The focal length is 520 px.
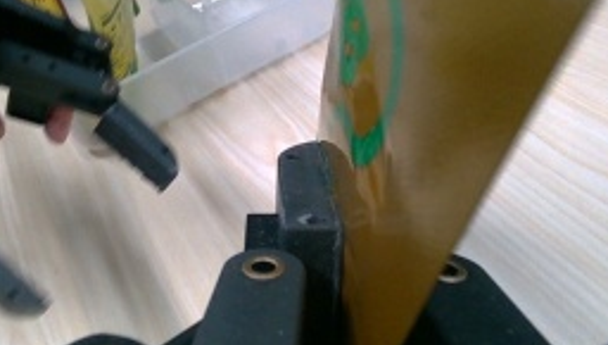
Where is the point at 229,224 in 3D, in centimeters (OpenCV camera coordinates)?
(-4.2, 2.9, 29.0)

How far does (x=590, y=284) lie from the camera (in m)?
0.240

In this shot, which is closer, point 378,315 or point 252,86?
point 378,315

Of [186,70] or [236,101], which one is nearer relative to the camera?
[186,70]

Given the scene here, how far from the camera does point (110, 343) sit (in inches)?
2.29

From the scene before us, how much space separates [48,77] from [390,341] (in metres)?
0.185

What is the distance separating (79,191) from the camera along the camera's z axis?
324mm

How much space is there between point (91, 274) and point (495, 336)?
262mm

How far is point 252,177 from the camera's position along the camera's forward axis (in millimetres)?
312

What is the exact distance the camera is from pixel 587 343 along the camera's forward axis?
0.223 metres

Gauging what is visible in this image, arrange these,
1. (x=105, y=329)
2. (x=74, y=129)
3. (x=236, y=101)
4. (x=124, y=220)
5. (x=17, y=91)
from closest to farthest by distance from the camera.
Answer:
(x=17, y=91)
(x=105, y=329)
(x=124, y=220)
(x=74, y=129)
(x=236, y=101)

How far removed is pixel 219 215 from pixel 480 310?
0.241 metres

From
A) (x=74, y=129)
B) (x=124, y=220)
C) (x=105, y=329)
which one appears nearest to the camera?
(x=105, y=329)

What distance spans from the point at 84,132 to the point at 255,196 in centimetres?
12.5

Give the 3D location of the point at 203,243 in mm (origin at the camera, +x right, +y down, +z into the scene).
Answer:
(-56, 39, 283)

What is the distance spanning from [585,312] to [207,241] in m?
0.182

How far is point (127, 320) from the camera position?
25.8cm

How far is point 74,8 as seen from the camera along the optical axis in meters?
0.396

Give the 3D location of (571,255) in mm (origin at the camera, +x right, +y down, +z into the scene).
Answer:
(124, 38, 251)

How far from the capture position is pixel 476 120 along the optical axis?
0.045 m

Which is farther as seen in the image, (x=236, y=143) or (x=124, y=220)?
(x=236, y=143)

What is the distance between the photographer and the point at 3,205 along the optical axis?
1.066 ft

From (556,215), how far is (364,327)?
22.6 cm
